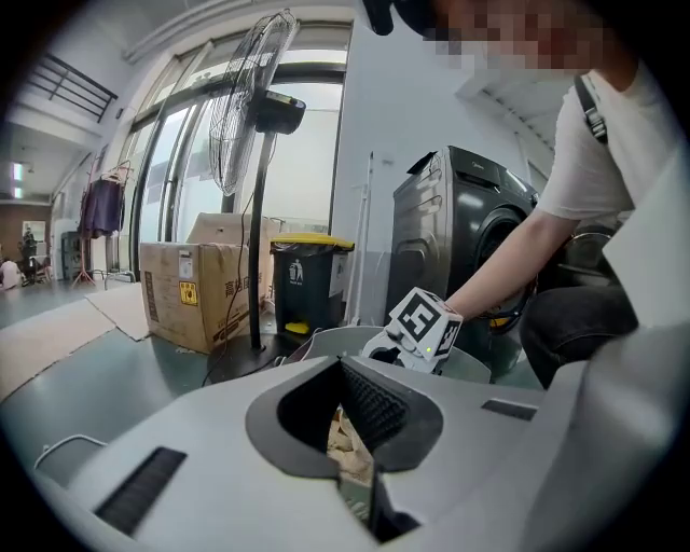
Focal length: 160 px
Input: How far back from the lens is the point at column 270, row 238? [millimetres]
Output: 1114mm.
Input: Estimate the distance that separates the point at column 263, row 217 and the dark washing machine at column 458, row 233. [millimetres]
Output: 1067mm.
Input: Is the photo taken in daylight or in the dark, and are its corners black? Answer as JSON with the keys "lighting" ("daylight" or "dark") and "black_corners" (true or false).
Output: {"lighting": "daylight", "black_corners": true}
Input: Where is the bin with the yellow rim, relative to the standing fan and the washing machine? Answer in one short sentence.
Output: The bin is between the standing fan and the washing machine.
Input: Between the point at column 263, row 217 and the point at column 403, row 217, which is nearer the lens?
Output: The point at column 403, row 217.
Input: As seen in the photo, which lies farther from the camera: the dark washing machine at column 458, row 233 or the point at column 387, row 218?
Output: The point at column 387, row 218.
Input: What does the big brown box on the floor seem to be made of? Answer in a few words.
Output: Brown cardboard
